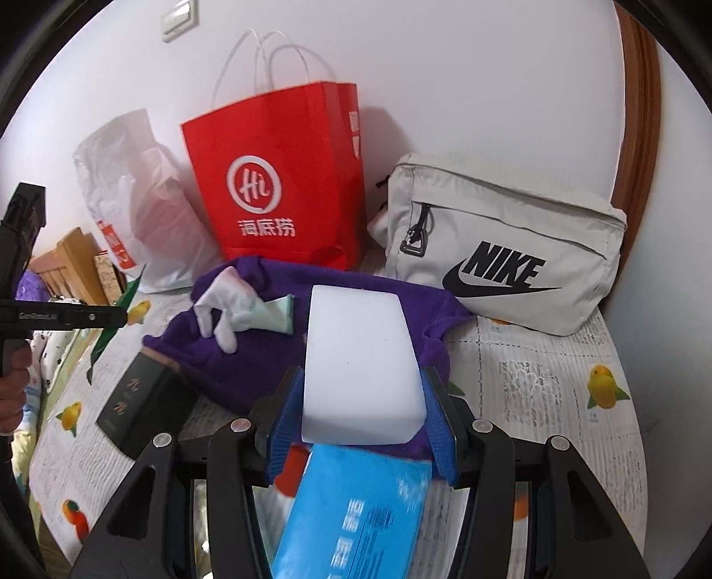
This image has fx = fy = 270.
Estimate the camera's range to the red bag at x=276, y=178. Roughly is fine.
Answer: 303 millimetres
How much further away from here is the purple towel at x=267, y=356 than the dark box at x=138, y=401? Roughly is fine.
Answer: 109 millimetres
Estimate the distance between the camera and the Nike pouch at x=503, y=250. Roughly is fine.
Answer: 274 millimetres
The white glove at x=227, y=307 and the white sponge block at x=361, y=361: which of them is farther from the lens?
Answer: The white glove
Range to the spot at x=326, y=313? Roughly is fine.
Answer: 135 millimetres
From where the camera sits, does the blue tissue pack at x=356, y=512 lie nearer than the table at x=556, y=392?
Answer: Yes
